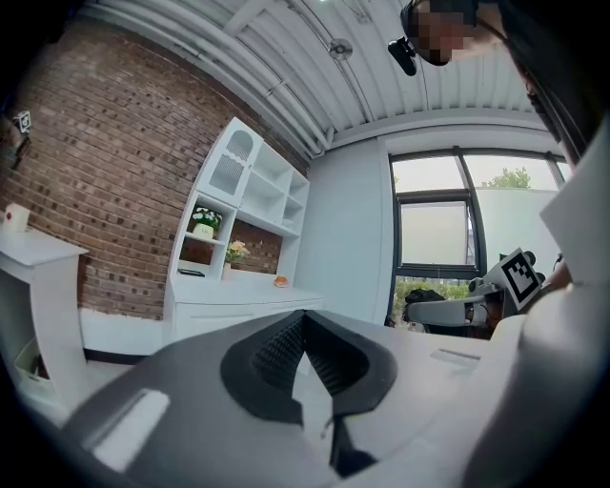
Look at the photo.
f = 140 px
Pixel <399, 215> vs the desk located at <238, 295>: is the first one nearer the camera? Nope.
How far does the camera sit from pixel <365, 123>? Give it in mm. 1601 mm or so.
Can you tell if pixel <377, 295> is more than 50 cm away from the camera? Yep.
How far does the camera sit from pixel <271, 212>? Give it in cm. 133.4 cm.
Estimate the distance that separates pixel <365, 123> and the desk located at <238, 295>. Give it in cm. I get 245.3 cm.
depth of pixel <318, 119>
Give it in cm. Depth: 169.7 cm.
